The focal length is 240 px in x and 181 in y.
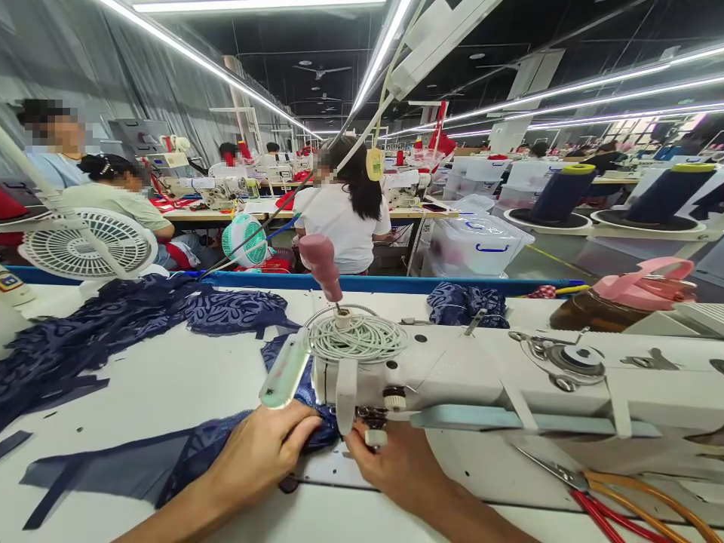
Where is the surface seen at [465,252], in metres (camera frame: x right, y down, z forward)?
(0.586, -0.146, 1.483)

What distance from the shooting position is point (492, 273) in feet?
5.317

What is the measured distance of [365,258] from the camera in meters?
1.132

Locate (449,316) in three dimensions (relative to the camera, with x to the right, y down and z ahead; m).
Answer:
(0.164, 0.114, 0.489)

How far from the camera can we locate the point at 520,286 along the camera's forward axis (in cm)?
76.5

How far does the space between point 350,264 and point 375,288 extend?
0.427 meters

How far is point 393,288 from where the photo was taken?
2.372 ft

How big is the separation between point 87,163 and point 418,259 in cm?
219.3

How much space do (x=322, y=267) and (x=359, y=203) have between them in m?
0.862

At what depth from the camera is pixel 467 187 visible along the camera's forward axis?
4.211 meters

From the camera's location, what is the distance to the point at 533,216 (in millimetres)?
475

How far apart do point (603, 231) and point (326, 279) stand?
1.815 ft

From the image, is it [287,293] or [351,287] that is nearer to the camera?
[287,293]

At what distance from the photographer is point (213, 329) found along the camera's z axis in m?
0.451

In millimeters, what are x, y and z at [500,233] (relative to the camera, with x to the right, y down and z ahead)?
(725, -272, 1393)

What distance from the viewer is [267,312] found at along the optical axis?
19.15 inches

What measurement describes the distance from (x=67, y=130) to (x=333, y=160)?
146.9 centimetres

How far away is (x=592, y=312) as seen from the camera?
0.520m

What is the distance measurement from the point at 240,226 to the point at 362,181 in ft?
1.957
